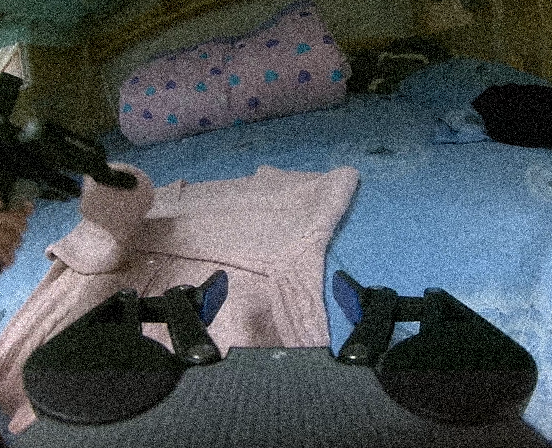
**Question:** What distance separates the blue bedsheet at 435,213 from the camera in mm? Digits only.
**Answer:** 246

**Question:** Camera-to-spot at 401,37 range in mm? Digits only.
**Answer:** 1024

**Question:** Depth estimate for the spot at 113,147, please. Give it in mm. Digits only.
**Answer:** 1258

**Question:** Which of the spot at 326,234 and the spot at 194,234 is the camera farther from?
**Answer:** spot at 194,234

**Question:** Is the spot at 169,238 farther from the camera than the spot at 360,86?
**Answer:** no

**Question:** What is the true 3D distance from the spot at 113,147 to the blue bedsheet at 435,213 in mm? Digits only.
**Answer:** 1553

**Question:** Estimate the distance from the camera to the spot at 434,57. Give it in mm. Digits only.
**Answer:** 816

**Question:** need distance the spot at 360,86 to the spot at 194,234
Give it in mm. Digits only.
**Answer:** 1035

